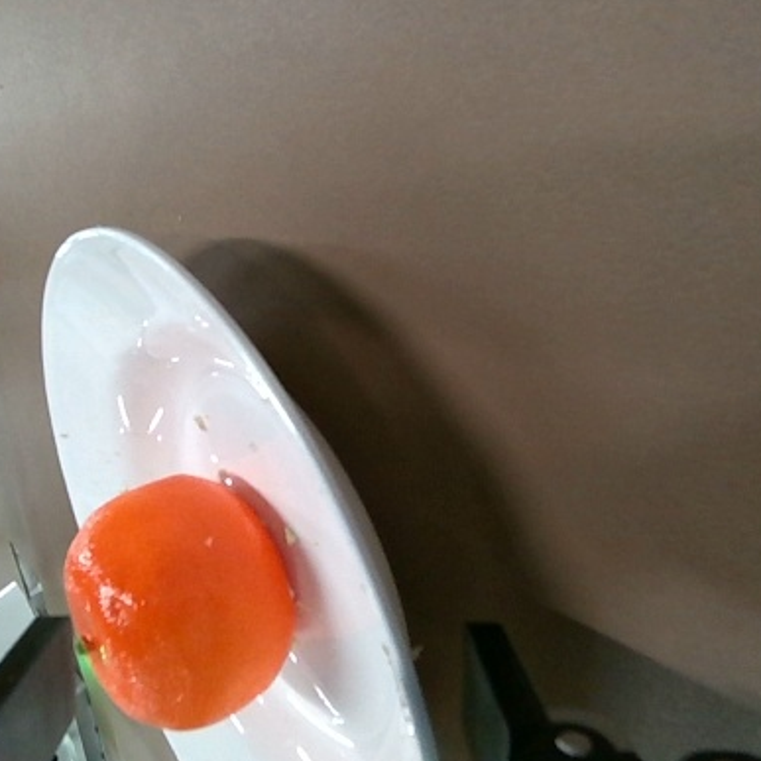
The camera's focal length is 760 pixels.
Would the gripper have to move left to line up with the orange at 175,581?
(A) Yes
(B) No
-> (A)
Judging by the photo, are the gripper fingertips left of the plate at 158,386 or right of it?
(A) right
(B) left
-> (A)
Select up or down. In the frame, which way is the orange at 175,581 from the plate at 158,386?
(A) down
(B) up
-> (A)
